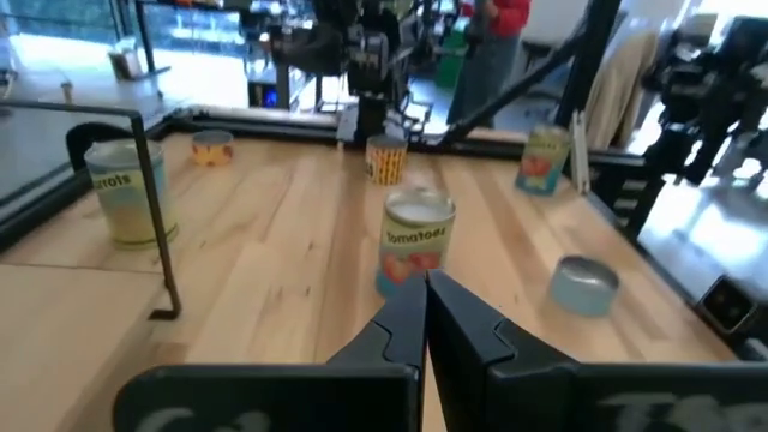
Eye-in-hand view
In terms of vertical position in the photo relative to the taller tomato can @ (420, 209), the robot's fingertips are further down.
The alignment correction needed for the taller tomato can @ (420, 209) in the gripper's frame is 0.8 in to the right and 2.3 in down.
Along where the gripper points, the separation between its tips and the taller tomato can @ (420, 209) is 9.6 in.
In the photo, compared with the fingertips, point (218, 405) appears lower.
